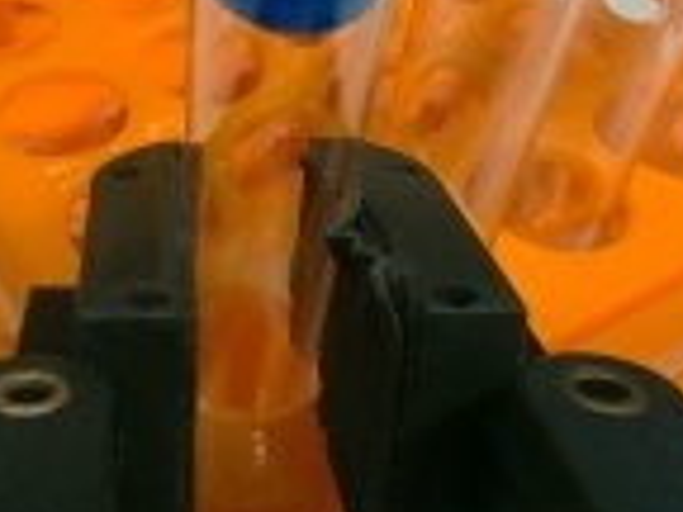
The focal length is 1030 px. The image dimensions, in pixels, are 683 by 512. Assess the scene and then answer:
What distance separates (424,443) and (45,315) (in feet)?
0.106

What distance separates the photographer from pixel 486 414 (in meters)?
0.080

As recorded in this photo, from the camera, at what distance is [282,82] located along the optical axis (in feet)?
0.240

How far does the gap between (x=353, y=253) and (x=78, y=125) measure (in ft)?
0.214

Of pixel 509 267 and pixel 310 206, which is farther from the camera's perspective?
pixel 509 267

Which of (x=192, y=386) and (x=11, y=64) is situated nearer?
(x=192, y=386)

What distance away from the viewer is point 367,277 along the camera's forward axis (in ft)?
0.267

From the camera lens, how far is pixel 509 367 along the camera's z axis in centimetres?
7.9

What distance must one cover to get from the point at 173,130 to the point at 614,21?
5.8 centimetres

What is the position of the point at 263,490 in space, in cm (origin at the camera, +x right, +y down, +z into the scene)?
(-0.8, 2.2, 9.7)

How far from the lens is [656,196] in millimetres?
134

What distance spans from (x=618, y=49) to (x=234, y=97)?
5.2 cm

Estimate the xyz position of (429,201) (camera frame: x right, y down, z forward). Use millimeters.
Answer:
(7, -5, 90)

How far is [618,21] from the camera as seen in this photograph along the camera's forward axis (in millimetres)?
108

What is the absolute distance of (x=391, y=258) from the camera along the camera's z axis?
0.083 meters

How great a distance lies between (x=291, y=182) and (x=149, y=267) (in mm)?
13

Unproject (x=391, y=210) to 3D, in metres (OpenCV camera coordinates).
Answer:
(0.004, -0.004, 0.088)

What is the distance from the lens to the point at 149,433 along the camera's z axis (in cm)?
7.9

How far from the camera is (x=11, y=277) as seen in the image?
11.5 centimetres

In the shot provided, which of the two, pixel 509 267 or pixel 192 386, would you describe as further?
pixel 509 267
